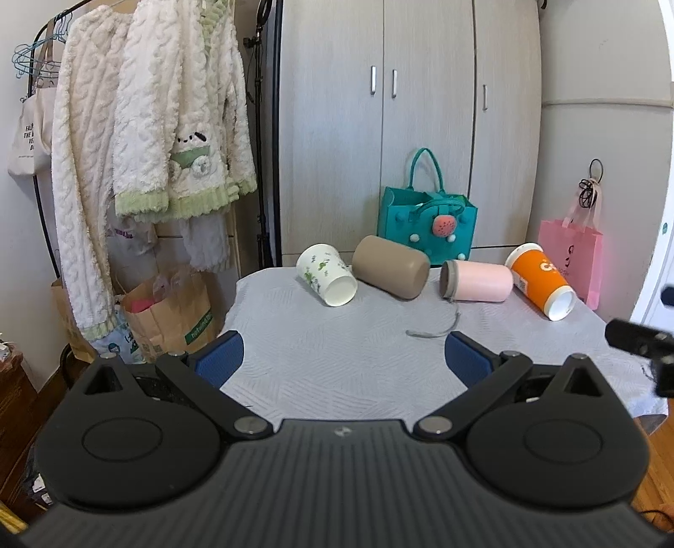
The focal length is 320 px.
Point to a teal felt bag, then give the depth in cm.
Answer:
[428,226], 89.9 cm

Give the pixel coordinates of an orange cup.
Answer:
(541, 280)

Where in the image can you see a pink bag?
[571, 257]

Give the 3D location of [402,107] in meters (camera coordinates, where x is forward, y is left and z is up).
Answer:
(0.943, -0.202, 0.503)

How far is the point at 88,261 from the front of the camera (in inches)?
23.79

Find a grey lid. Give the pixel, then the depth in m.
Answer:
(449, 280), 0.444 m

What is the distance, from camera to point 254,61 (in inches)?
41.26

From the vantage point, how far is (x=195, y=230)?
0.956 meters

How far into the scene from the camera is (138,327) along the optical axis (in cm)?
82.3

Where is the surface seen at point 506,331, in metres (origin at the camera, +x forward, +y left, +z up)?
(0.390, -0.233, -0.100)

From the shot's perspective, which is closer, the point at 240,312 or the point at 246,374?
the point at 246,374

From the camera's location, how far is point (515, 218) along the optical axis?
46.41 inches

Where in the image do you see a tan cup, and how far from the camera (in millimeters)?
(390, 273), 466 millimeters

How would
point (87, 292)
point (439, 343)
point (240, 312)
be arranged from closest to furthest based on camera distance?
point (439, 343)
point (240, 312)
point (87, 292)

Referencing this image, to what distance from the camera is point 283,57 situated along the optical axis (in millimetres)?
826

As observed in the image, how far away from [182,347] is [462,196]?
3.505 ft

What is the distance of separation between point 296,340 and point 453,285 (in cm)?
24.0

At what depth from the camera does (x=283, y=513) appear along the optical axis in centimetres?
3.7

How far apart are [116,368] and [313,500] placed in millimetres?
70

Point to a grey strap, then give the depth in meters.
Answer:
(427, 335), 0.383 meters

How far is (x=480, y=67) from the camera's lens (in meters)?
0.908

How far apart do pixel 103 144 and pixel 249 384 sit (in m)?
0.739

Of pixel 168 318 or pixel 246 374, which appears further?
pixel 168 318
